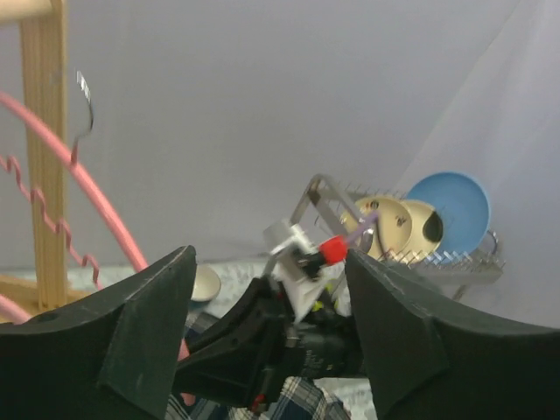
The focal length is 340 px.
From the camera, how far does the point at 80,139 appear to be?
651 millimetres

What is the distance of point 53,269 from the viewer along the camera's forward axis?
1.987 feet

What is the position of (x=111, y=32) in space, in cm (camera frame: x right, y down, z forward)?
(-26.9, -30.0, 56.5)

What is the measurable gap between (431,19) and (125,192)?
0.788 m

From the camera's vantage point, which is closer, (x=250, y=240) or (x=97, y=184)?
(x=97, y=184)

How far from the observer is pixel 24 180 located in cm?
65.3

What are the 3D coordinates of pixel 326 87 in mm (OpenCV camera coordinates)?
(122, -285, 780)

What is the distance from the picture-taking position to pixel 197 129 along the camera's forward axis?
732 mm

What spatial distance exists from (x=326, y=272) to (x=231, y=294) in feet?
2.194

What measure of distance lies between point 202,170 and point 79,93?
0.949 feet

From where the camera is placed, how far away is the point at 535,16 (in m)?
0.765

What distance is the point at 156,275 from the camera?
106mm

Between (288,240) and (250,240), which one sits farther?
(250,240)

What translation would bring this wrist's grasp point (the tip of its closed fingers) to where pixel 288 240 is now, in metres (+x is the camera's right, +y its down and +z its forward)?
(0.013, 0.003, 0.113)

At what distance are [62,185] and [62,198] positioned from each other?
2.5 centimetres

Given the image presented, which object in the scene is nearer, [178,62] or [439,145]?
[178,62]

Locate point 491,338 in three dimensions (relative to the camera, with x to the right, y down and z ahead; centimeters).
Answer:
(3.2, 1.8, 4.9)

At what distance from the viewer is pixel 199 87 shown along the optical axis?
677 mm

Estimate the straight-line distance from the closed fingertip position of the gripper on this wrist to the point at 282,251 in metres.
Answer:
0.116

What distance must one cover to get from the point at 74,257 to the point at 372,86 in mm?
797

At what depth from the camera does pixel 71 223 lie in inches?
29.47

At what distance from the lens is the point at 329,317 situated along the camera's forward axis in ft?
1.014

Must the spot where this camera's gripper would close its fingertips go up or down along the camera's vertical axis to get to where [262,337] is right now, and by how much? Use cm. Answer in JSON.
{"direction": "down", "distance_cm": 7.9}

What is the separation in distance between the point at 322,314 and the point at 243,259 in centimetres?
73.3

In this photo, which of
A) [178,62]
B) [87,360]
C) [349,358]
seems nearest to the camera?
[87,360]

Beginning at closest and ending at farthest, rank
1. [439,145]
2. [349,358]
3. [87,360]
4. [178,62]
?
1. [87,360]
2. [349,358]
3. [178,62]
4. [439,145]

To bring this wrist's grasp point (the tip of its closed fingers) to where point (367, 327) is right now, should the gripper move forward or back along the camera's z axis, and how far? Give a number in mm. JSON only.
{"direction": "back", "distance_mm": 36}
